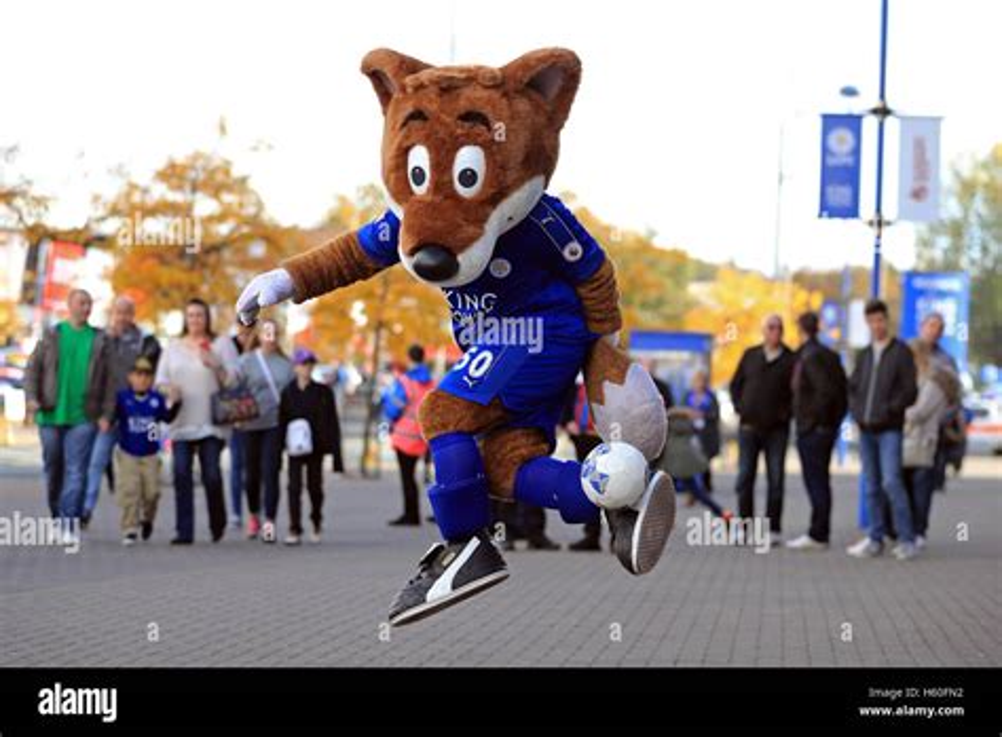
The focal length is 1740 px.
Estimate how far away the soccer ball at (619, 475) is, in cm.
584.0
